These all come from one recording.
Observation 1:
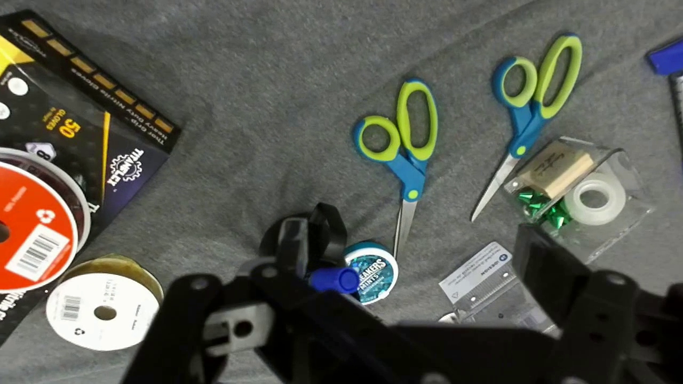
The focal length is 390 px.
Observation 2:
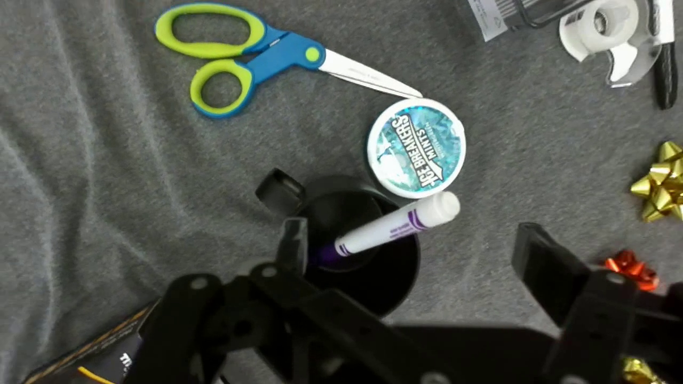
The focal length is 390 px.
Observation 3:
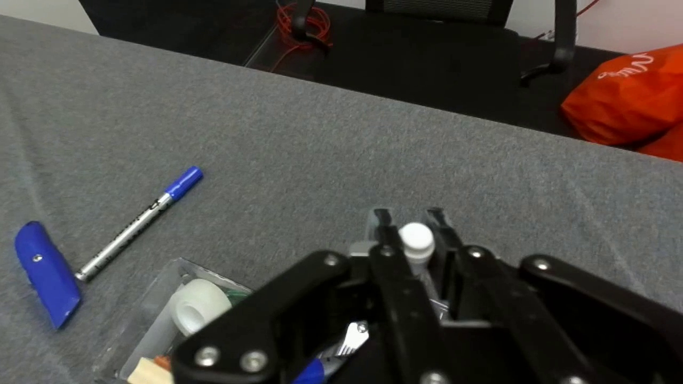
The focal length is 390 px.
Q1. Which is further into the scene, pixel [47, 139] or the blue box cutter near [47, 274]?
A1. pixel [47, 139]

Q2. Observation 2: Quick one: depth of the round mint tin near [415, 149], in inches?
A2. 12.0

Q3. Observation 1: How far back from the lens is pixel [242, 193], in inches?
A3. 15.0

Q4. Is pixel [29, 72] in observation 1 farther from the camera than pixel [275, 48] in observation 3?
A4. No.

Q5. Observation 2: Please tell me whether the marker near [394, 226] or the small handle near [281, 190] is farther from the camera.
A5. small handle

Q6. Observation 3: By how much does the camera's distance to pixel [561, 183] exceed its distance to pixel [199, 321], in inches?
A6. 4.3

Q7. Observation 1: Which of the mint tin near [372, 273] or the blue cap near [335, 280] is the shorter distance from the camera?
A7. blue cap

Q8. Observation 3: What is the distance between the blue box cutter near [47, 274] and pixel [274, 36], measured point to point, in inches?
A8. 70.2

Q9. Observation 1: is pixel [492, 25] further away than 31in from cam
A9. No.

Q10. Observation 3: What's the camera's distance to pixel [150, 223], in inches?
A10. 16.6

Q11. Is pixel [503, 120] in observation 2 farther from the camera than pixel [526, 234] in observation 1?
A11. Yes.

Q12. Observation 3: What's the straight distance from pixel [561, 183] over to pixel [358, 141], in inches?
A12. 9.1

